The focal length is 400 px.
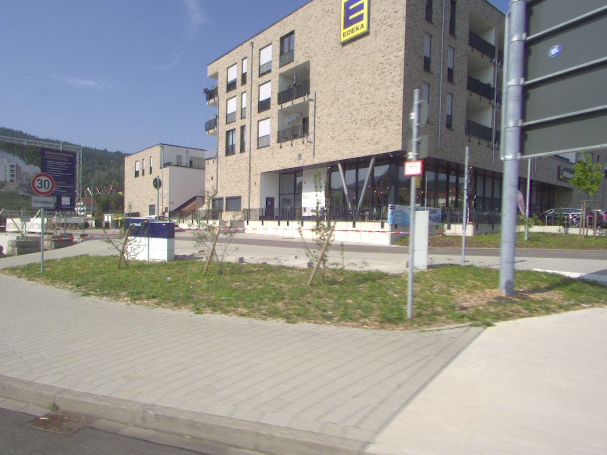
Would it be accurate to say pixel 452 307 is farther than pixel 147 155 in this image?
No

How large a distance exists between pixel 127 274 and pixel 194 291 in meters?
3.02

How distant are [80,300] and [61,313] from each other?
3.08ft

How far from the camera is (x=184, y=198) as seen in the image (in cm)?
5277

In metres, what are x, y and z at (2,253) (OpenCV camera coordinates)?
(-13.79, 1.12, 17.52)

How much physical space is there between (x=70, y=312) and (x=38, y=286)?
3.40 metres

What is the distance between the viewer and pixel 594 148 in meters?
7.02

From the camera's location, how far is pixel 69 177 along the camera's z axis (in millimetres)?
20454

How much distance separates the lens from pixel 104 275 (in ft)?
31.8

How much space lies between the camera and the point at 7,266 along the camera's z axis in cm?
1236

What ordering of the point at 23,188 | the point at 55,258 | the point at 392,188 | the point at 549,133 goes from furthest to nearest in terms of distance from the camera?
the point at 392,188
the point at 23,188
the point at 55,258
the point at 549,133

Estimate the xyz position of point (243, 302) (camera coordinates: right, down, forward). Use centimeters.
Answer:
(-99, 119, 654)

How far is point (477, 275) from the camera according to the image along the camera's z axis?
10.2 metres

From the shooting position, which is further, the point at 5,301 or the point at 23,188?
the point at 23,188

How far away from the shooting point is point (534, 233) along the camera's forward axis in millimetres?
24476

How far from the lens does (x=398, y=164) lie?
91.7ft

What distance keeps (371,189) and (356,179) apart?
66.4 inches

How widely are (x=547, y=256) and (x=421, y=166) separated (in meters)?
13.5

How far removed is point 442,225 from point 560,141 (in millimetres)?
17735

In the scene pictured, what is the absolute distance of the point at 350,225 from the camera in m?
23.7

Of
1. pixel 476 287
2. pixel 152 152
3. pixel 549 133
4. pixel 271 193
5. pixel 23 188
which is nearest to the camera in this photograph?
pixel 549 133

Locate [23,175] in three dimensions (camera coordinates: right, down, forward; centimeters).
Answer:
(-1360, -243, 1875)
